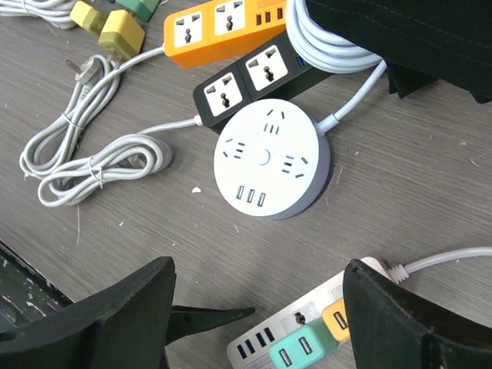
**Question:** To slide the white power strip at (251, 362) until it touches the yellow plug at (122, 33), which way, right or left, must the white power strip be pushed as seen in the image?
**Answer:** left

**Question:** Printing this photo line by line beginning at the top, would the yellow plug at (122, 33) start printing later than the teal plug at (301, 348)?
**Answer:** no

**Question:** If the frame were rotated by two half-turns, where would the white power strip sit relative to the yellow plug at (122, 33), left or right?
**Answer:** right

